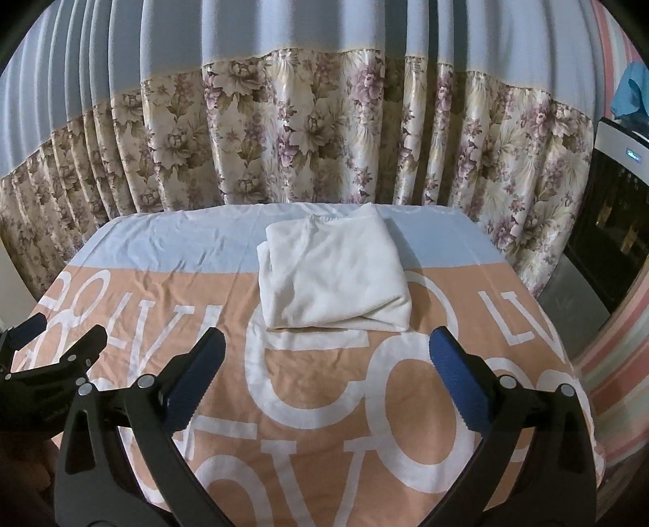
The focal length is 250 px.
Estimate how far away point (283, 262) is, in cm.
33.2
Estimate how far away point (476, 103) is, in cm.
49.9
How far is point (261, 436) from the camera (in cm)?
19.4
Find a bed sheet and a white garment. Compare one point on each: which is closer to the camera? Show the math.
Bed sheet: at (312, 427), depth ≈ 20.5 cm
White garment: at (325, 271), depth ≈ 32.3 cm
Comparison: 20.5 < 32.3
Closer: bed sheet
